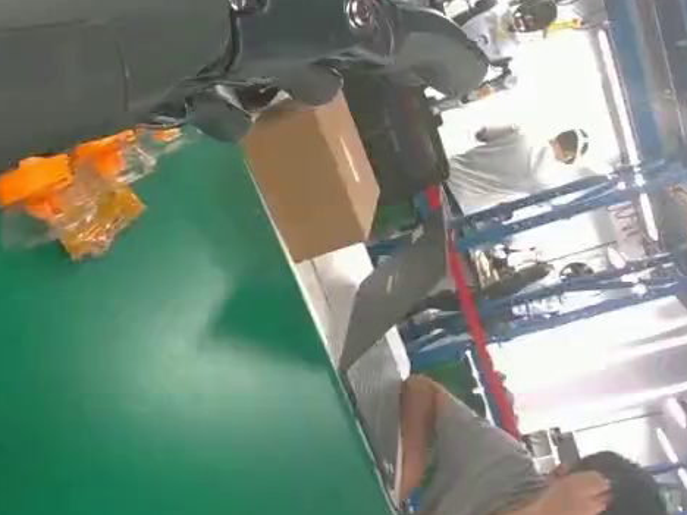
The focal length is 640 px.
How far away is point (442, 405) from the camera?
1379 millimetres

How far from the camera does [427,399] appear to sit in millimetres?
1390

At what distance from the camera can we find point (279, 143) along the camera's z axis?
37.05 inches

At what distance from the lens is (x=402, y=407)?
4.491 feet

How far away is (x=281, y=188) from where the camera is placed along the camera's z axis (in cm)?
96.2

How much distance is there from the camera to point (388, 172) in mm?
2113
